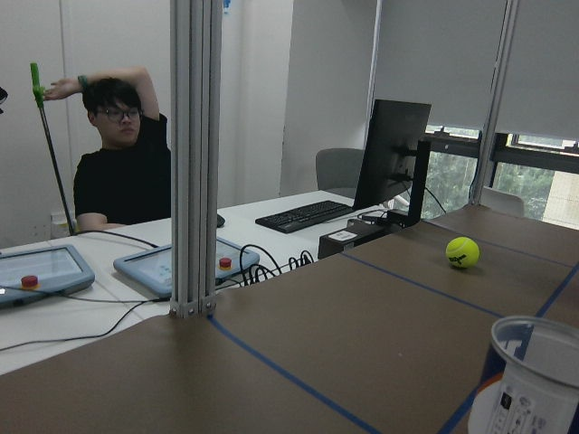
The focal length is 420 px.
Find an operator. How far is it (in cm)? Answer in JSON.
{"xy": [118, 172], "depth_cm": 150.5}
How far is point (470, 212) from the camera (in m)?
1.346
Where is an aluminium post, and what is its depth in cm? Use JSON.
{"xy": [194, 154], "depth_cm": 57.0}
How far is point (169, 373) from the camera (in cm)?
51.8
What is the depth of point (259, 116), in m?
2.587
